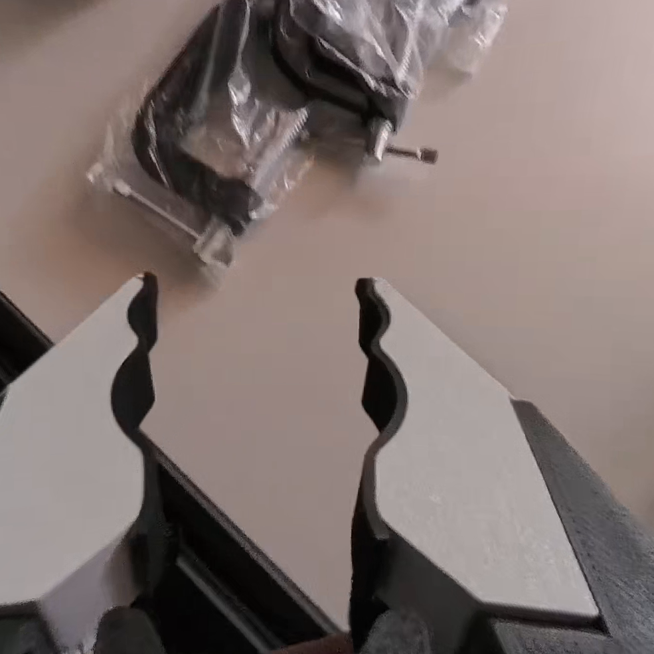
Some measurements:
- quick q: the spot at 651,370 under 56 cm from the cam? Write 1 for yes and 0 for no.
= 1
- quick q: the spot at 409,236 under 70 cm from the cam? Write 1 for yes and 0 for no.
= 1
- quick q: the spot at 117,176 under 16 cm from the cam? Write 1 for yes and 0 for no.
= 0
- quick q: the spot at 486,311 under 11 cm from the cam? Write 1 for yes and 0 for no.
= 0
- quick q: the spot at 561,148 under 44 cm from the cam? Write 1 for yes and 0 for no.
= 1
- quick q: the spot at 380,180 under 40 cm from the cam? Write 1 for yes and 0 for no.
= 1
